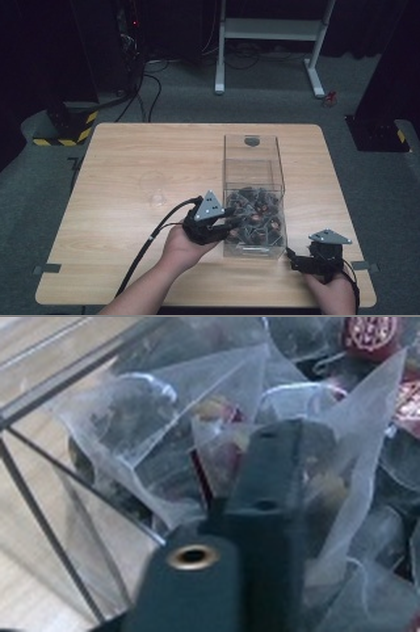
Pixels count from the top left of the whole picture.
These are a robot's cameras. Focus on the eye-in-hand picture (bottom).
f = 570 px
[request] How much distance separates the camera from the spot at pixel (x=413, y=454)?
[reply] ~14.4 cm
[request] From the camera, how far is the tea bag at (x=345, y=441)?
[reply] ~13.2 cm
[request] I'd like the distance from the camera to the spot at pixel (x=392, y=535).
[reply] ~14.6 cm
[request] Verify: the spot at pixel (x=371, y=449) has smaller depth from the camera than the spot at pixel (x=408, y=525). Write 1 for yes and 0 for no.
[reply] 1
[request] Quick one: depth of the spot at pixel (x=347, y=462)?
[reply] ~12.7 cm
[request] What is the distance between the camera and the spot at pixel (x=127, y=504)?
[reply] ~14.3 cm
